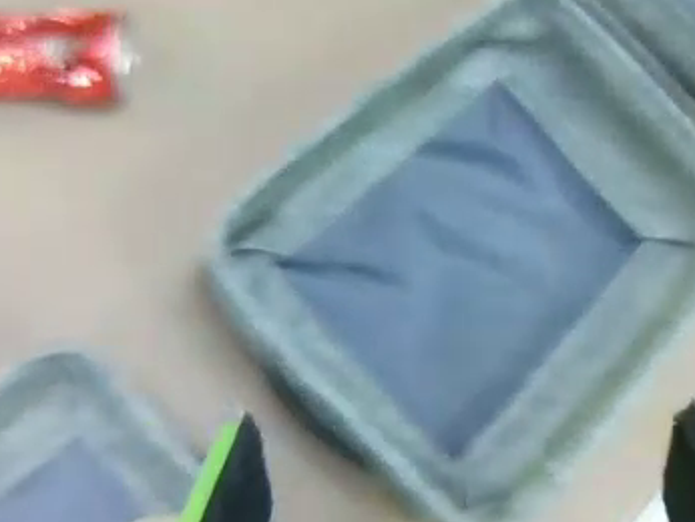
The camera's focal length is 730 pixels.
The depth at the spot at column 406, row 169 is 45.8 cm.
Seen from the camera, the spot at column 517, row 153 lies at a depth of 47.6 cm.
Going straight from the spot at column 541, row 107 to the spot at column 406, row 169 covers 11.0 cm.
The actual distance between the spot at column 517, row 153 and the spot at column 153, row 49 is close to 25.2 cm.
In this image, the depth of the spot at column 541, row 107 is roughly 48.4 cm.
From where the picture was taken, the spot at column 175, row 452 is about 31.5 cm away.
